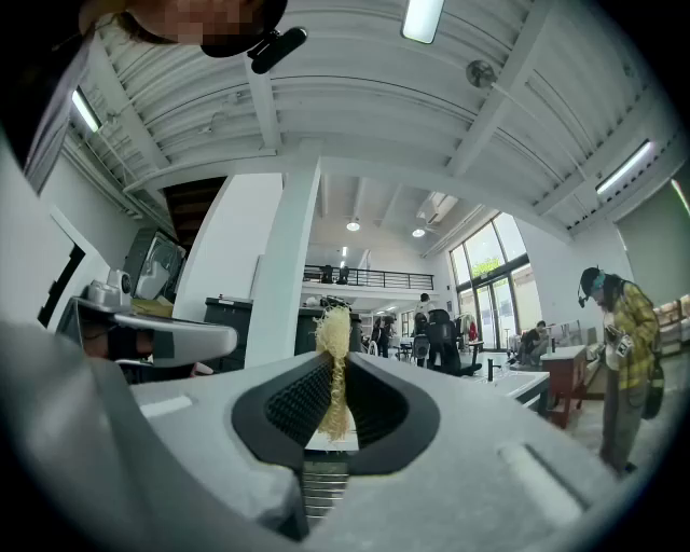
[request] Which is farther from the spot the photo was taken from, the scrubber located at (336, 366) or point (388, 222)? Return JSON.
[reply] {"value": "point (388, 222)"}
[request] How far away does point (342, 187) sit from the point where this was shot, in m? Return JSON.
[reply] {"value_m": 4.921}
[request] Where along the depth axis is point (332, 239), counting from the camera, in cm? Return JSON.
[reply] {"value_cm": 639.0}
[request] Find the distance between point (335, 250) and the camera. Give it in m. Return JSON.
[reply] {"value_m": 6.670}
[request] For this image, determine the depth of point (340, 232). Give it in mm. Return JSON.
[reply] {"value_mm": 6402}
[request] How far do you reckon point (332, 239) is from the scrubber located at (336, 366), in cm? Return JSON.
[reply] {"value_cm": 644.7}
